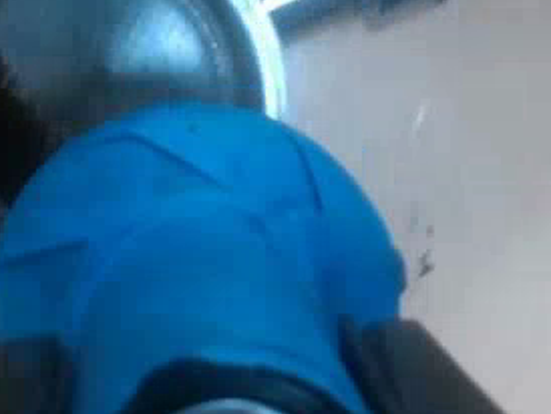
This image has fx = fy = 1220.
Taking depth into account, what's the distance between pixel 137,248 and the holder near 77,71 in cm? Leave out the unit.
Answer:
7.8
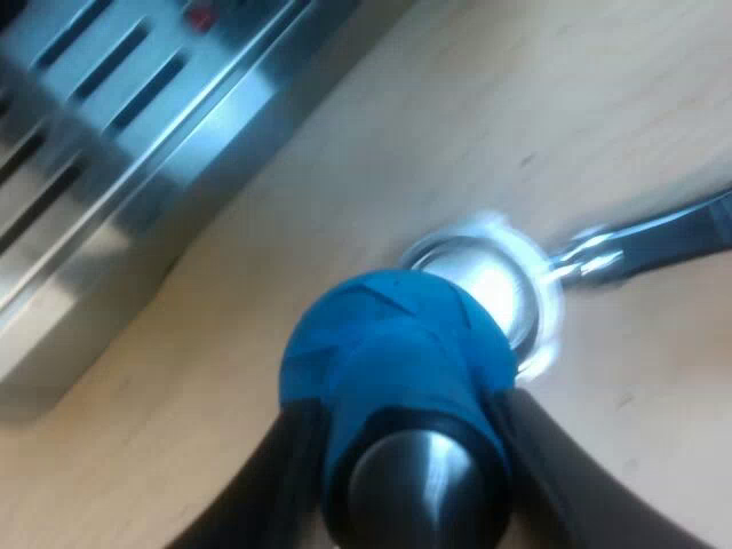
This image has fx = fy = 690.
Taking depth into account, what's the distance between the tamper near 389,343 and pixel 410,400 in cm? Leave out the unit.
Answer:
2.6
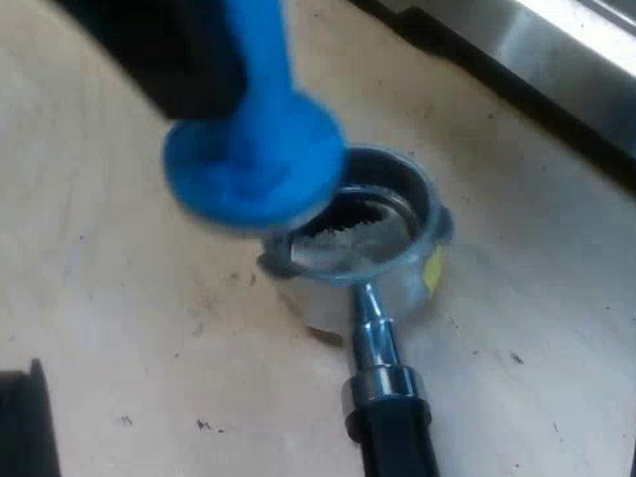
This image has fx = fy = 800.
Taking depth into account, what's the distance between the machine near 592,35 and pixel 233,98 in cm? Leave out the unit.
Answer:
13.9
